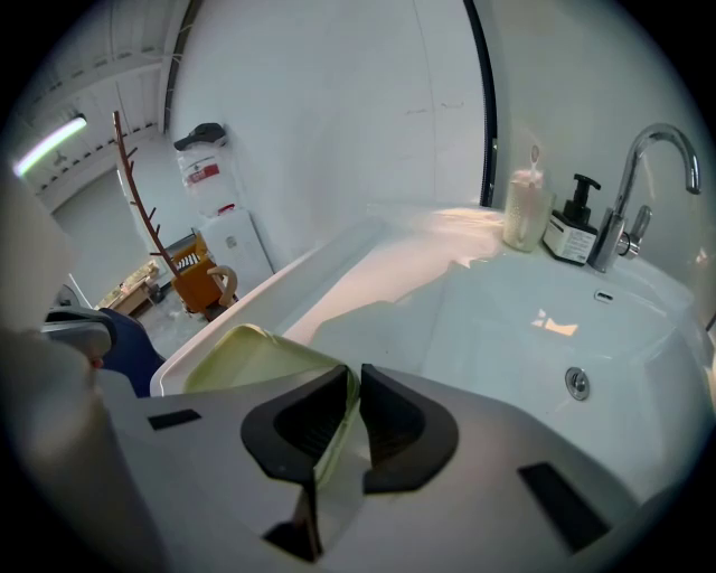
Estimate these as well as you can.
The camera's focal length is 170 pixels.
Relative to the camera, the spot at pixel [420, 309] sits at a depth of 18 centimetres.
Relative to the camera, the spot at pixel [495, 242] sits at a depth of 25 centimetres.
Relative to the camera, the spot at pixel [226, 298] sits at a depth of 45 centimetres.
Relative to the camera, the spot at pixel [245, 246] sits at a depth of 90 centimetres.
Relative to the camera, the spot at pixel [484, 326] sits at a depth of 15 centimetres.
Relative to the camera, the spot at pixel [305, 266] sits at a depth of 25 centimetres.
